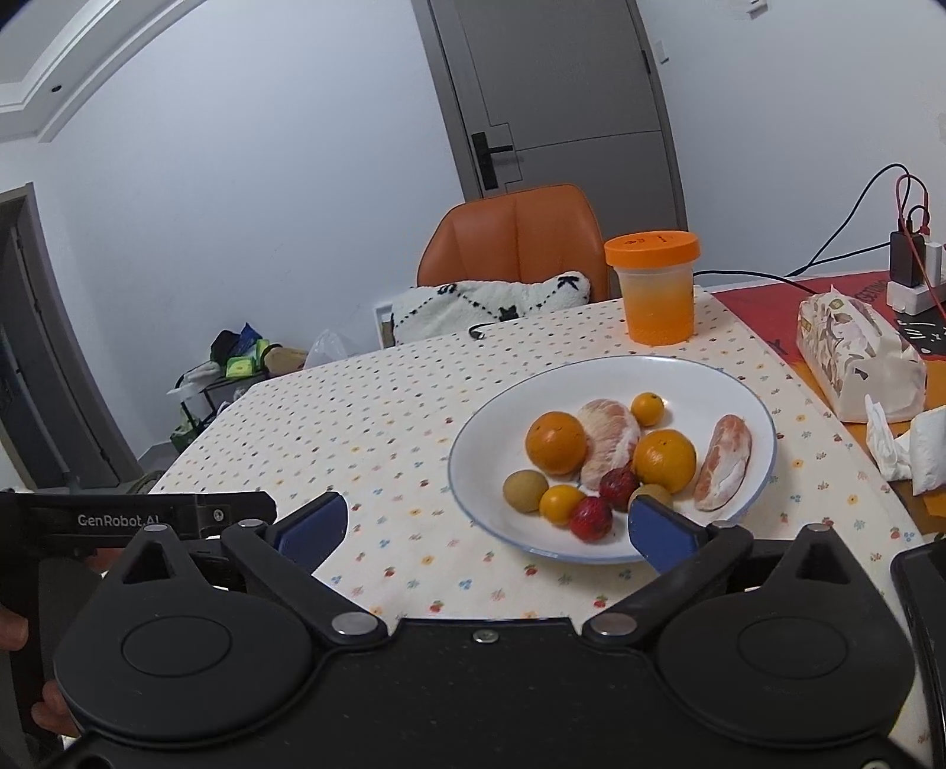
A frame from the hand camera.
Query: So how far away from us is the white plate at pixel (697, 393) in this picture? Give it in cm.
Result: 29.3 cm
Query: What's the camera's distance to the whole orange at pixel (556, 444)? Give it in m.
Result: 0.273 m
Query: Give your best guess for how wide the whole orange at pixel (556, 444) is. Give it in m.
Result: 0.039 m
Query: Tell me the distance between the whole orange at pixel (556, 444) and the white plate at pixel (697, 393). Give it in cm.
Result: 11.4 cm
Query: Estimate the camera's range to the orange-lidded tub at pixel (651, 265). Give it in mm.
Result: 389 mm
